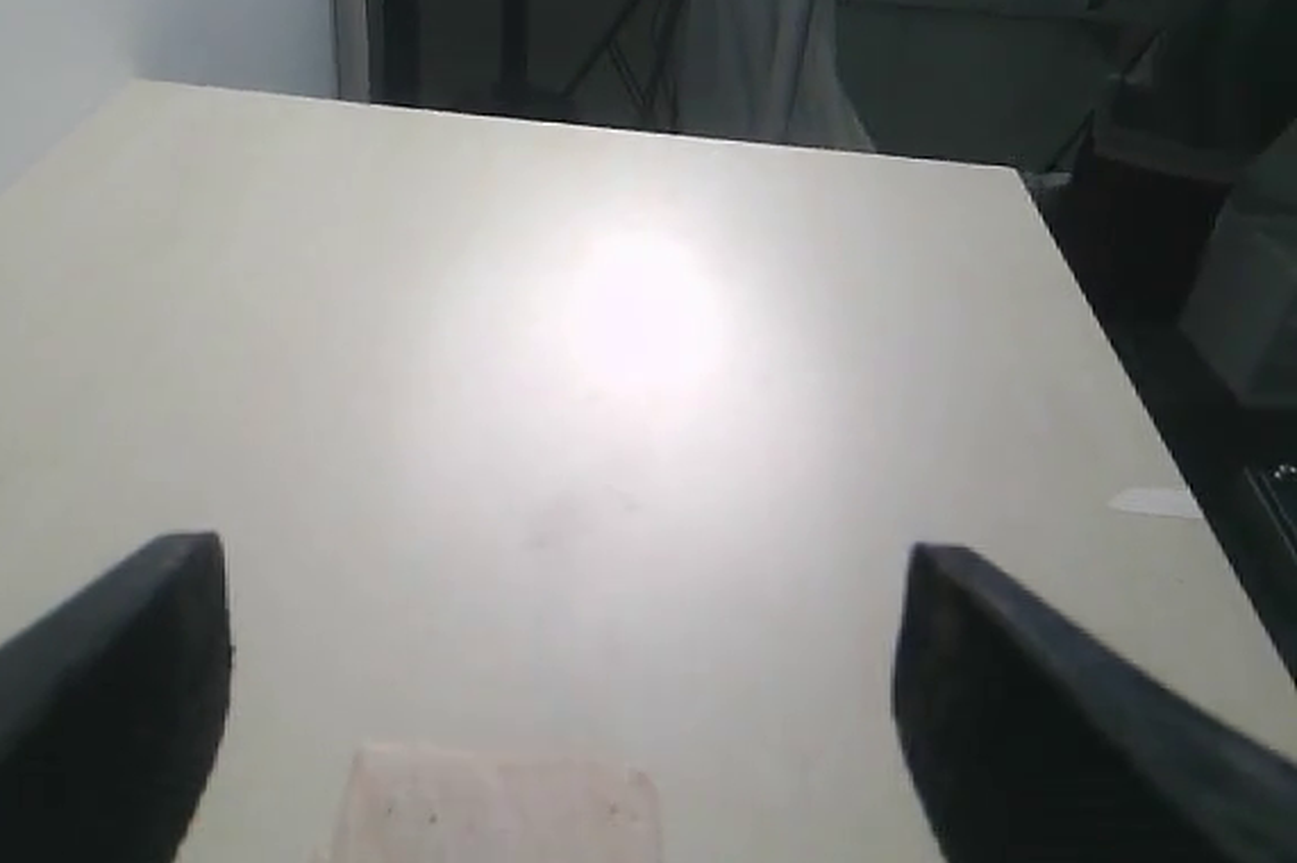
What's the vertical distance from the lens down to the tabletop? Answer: 35.0 cm
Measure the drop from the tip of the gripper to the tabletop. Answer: 25.8 cm
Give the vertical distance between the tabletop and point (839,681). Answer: 0.0 cm
